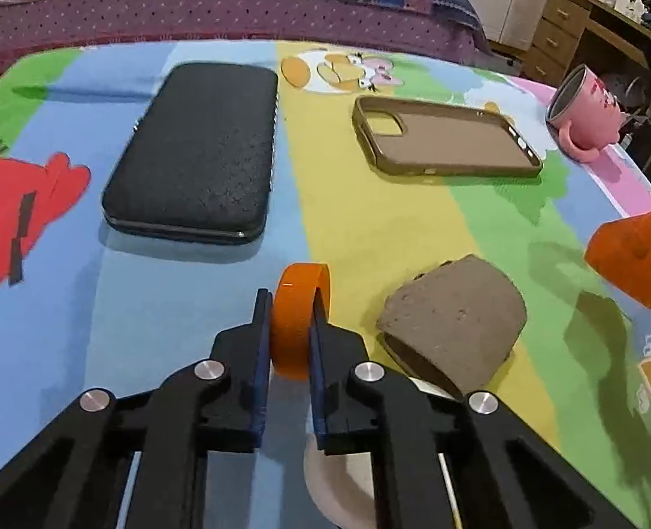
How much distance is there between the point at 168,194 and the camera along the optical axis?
158 mm

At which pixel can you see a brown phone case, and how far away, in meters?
(444, 140), 0.244 meters

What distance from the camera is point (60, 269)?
0.446 feet

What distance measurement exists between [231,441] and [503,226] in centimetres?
19.7

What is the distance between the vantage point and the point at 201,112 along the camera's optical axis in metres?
0.20

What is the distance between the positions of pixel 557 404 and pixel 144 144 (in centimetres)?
24.7

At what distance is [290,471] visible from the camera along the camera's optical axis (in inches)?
4.48

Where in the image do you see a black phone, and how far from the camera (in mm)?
[192,152], 176 mm

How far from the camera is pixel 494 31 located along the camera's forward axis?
2.12 meters

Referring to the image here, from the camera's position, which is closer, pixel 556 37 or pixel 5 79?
pixel 5 79

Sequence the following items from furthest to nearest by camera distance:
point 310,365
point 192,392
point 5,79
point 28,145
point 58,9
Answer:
point 58,9 → point 5,79 → point 28,145 → point 310,365 → point 192,392

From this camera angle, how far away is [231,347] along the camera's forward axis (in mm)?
94

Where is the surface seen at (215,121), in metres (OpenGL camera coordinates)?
(-0.063, 0.081, -0.194)

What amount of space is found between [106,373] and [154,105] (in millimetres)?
159

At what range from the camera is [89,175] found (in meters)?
0.17

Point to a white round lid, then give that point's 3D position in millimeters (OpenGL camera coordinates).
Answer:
(342, 487), at (7, -70, -100)

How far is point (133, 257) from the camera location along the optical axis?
0.15 metres

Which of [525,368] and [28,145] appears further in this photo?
[28,145]

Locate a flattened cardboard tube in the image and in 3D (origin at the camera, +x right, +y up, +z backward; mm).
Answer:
(456, 320), at (49, -22, -131)

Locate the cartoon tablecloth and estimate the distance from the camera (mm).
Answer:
(168, 338), 133 mm

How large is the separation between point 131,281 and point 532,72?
2.44 meters

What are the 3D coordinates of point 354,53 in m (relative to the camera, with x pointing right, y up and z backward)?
(0.030, 0.190, -0.298)

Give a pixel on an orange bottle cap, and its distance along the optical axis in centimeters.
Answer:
(303,284), 11.3 centimeters
